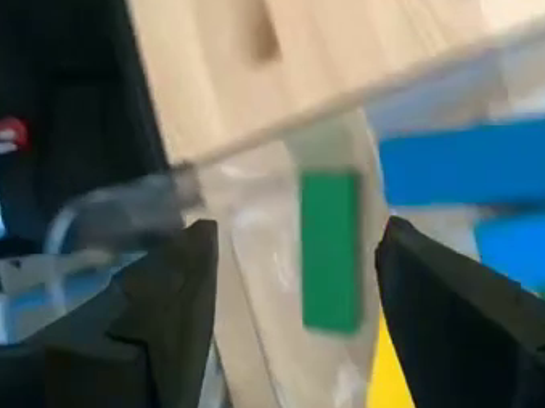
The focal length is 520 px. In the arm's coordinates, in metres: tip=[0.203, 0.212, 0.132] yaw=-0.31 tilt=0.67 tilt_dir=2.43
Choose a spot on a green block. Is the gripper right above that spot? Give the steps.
Green block: at (330, 249)
Going straight down, the gripper lands at: (455, 170)
Offset right in the picture ≈ -0.056 m
Offset up in the picture ≈ -0.043 m
Picture right, in the arm's axes = (cos(yaw), sin(yaw)) = (cos(-0.31), sin(-0.31)) = (0.952, -0.305)
Picture up, in the arm's axes = (-sin(yaw), cos(yaw)) = (0.305, 0.952)
Move = offset right · picture right + offset up · picture up = -0.056 · (0.952, -0.305) + (-0.043) · (0.305, 0.952) = (-0.066, -0.024) m
Goal = tip + move = (0.203, 0.212) + (-0.066, -0.024) = (0.137, 0.188) m
Distance to move = √((-0.066)² + (-0.024)²) = 0.070 m
Lined up (within 0.02 m)? 0.070 ≥ 0.02, so no
